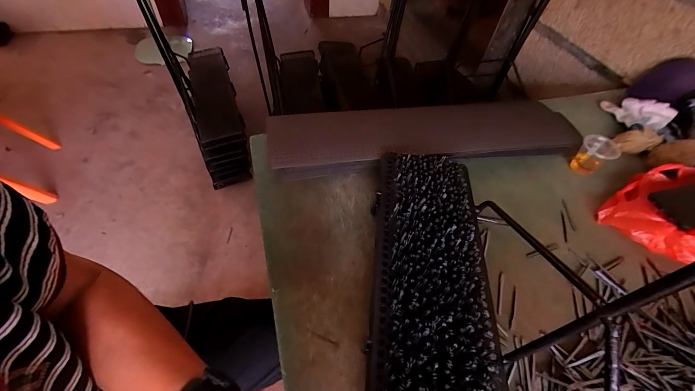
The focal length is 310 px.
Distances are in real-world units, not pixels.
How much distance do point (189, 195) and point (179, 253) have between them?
23.3 cm

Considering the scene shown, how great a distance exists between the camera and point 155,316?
0.281 m

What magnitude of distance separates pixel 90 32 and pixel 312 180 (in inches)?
74.41

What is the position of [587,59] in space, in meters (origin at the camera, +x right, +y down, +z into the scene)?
(0.870, -0.494, 1.105)

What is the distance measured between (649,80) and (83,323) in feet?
4.210

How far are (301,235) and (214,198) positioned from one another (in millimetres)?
814

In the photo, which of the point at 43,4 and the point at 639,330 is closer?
the point at 639,330

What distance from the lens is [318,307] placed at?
16.61 inches

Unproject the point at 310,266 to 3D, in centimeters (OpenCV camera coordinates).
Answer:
(-5.6, 10.7, 46.0)

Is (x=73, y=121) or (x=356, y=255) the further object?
(x=73, y=121)

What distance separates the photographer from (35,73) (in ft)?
4.970

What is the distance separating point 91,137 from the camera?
1.310 metres

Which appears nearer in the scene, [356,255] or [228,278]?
[356,255]

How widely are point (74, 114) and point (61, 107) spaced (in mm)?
83

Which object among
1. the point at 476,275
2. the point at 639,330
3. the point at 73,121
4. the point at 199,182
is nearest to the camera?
the point at 476,275

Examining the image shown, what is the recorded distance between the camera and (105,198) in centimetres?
115.4

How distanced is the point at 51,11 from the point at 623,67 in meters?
2.472

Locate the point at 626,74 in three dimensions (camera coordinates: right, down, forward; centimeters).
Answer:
(88.0, -38.1, 96.0)

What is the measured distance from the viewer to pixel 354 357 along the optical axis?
1.273 feet

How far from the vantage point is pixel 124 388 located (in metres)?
0.249

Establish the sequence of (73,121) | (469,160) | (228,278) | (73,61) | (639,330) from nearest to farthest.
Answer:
1. (639,330)
2. (469,160)
3. (228,278)
4. (73,121)
5. (73,61)

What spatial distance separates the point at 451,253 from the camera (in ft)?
1.302

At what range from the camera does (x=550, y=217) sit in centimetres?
56.4
